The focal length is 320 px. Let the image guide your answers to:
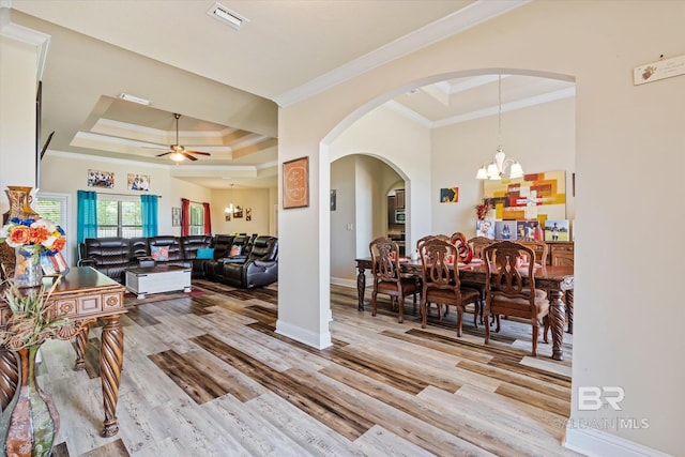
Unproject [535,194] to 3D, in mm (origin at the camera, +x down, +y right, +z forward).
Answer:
(-523, 2947, 4809)

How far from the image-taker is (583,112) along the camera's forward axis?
169cm

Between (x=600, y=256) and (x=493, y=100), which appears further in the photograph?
(x=493, y=100)

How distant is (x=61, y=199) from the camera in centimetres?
671

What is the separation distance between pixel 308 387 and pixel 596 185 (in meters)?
2.24

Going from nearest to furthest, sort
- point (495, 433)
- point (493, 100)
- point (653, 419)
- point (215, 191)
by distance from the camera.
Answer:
point (653, 419) < point (495, 433) < point (493, 100) < point (215, 191)

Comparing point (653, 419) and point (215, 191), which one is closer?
point (653, 419)

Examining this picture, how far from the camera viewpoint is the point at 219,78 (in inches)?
119

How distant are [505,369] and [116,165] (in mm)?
8665

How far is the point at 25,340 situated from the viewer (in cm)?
142

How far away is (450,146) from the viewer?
5.75 meters

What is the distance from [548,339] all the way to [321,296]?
2.44 metres

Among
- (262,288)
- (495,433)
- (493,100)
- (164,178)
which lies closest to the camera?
(495,433)

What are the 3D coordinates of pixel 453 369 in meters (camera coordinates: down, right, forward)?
(1.18, 0.93, 2.64)

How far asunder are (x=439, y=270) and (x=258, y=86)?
2.74 meters

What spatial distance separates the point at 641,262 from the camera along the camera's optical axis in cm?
153

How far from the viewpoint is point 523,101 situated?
491 centimetres

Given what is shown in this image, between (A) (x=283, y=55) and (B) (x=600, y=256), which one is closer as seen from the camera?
(B) (x=600, y=256)

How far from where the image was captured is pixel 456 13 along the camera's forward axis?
208 cm

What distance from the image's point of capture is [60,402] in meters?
2.14

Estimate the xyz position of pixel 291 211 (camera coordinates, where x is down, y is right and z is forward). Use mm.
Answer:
(-190, -565, 3504)

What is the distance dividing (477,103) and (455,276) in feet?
10.4

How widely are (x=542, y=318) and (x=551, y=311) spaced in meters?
0.14
